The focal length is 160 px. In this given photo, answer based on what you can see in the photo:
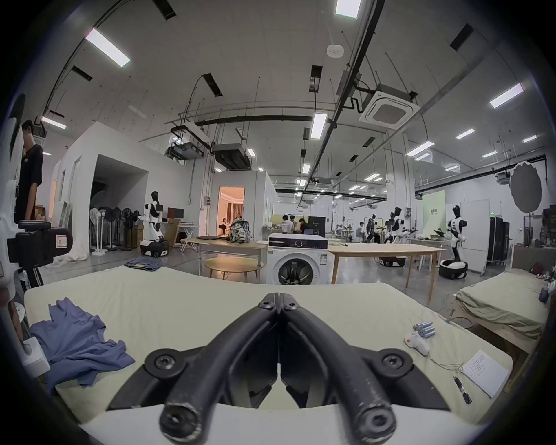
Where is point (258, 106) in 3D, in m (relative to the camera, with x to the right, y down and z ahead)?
(-0.723, -4.220, 5.004)

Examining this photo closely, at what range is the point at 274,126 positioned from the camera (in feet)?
21.697

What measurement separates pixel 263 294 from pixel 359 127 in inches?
298.90

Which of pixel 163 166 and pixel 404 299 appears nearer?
pixel 404 299

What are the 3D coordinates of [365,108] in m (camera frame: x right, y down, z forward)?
(1.749, -2.281, 2.481)

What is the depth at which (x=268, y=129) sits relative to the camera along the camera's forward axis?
269.27 inches

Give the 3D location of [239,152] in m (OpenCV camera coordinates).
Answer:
(-1.334, -2.423, 5.297)

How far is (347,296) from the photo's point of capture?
2.829 ft

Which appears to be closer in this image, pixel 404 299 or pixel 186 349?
pixel 186 349

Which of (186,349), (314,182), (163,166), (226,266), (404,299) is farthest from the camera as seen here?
(314,182)

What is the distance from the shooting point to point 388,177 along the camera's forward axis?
5.803 metres

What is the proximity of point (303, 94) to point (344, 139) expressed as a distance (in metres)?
3.588

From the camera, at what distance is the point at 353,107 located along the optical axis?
2900 millimetres

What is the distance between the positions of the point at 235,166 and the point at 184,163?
2279 mm

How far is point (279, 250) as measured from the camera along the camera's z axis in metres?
1.552

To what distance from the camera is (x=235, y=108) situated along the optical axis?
503.6 cm

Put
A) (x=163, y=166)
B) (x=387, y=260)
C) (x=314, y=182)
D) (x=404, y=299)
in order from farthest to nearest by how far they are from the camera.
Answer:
1. (x=314, y=182)
2. (x=163, y=166)
3. (x=387, y=260)
4. (x=404, y=299)

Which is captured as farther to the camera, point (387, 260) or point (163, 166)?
point (163, 166)

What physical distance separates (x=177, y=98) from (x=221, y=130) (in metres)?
2.366

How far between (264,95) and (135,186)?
5.310 m

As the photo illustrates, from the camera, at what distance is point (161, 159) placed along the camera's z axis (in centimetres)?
441.3

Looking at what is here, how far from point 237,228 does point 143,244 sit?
2.969 m

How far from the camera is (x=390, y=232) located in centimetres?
377.6
